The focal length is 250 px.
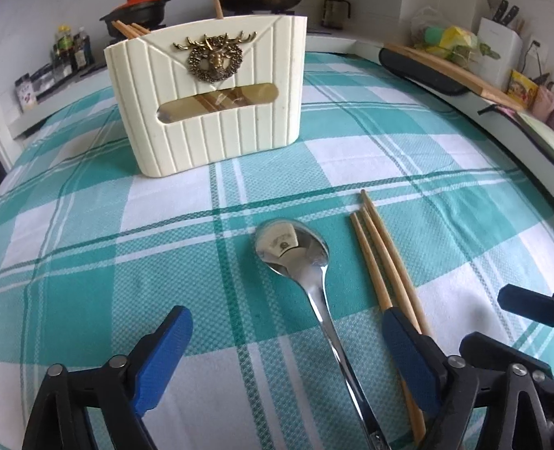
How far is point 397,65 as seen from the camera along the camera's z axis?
44.4 centimetres

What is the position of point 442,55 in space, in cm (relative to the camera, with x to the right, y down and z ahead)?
(52.1, -56.0, 53.6)

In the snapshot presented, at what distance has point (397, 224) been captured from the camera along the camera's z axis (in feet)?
0.561

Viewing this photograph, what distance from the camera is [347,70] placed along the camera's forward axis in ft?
1.495

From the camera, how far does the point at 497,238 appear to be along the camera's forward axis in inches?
6.37

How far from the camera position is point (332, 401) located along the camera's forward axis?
0.317ft

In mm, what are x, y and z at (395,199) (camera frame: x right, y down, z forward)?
(96, -22, 188)

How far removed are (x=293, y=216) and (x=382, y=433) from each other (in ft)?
0.473

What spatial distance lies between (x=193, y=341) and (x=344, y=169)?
179mm

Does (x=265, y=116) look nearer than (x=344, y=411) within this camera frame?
No

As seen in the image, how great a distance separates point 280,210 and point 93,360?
16.1 centimetres

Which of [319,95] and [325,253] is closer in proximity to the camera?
[325,253]

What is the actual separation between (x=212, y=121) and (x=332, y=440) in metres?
0.225

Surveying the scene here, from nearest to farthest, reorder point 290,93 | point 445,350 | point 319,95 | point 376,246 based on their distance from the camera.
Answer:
point 445,350 < point 376,246 < point 290,93 < point 319,95

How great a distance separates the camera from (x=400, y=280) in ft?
0.441

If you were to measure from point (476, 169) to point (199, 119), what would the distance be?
1.012 feet

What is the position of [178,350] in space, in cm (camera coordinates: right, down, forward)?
(-4.2, 5.3, 9.1)

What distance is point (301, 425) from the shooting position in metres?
0.089

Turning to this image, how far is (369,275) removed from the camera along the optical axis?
143mm

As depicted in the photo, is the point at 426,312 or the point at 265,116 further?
the point at 265,116

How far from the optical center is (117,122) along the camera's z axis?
0.998ft

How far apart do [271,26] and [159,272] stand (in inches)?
7.41

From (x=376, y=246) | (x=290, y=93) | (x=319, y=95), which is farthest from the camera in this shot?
(x=319, y=95)
